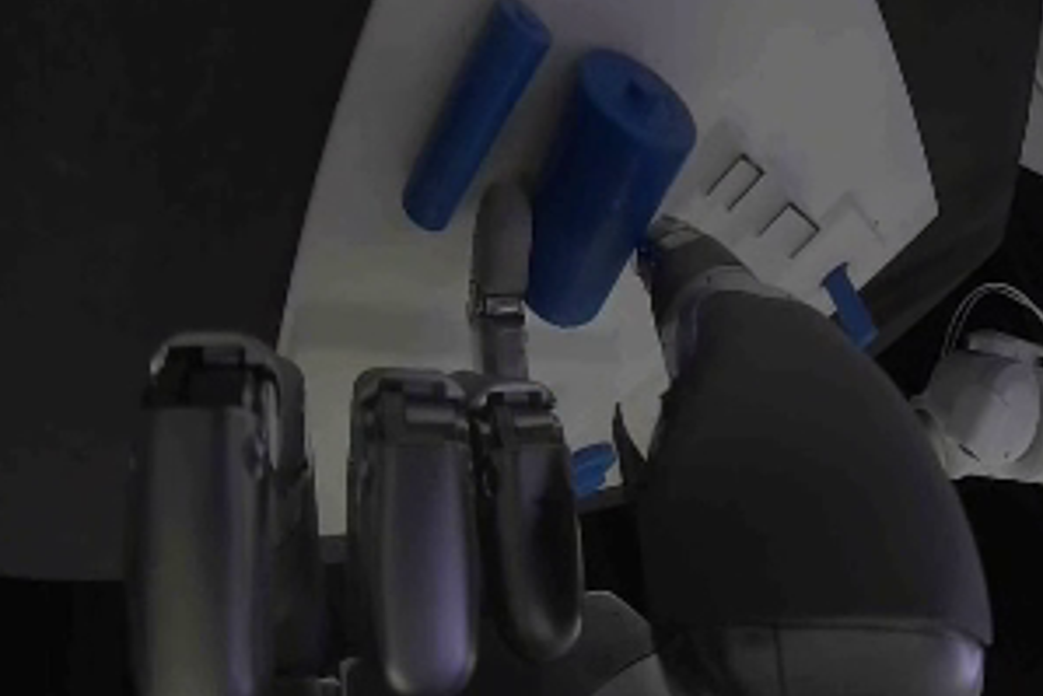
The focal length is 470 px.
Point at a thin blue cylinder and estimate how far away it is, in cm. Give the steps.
Position in the image: (481, 110)
Edges: (420, 226), (528, 10)
Span in the image = sqrt((528 - 420)^2 + (226 - 10)^2) = 241 px
Actual span: about 4.7 cm
Depth = focal length * actual span / span in the image = 470 * 4.7 / 241 = 9.2 cm
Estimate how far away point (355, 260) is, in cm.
12.8
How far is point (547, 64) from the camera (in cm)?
10.7
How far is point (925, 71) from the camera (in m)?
0.17
